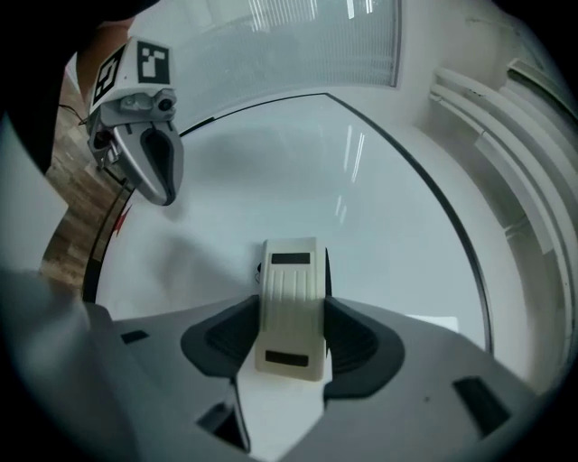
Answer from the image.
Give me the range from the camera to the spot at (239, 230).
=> approximately 0.169 metres
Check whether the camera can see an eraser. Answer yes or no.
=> yes
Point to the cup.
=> not in this picture
